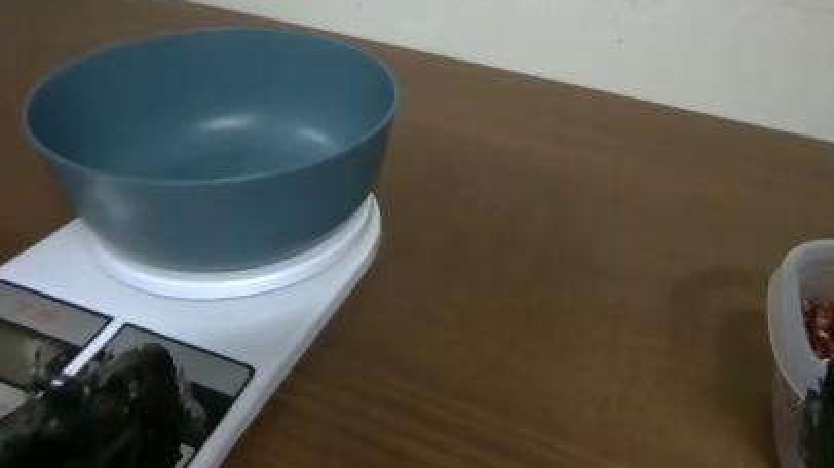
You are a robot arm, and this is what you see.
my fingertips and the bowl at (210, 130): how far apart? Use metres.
0.348 meters
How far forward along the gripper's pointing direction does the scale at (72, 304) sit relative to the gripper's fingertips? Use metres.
0.170 meters
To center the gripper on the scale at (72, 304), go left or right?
Left
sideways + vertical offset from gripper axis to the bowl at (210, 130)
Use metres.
0.176 meters left, 0.087 meters down
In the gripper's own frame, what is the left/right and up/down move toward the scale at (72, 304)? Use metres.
0.198 meters left, 0.123 meters down
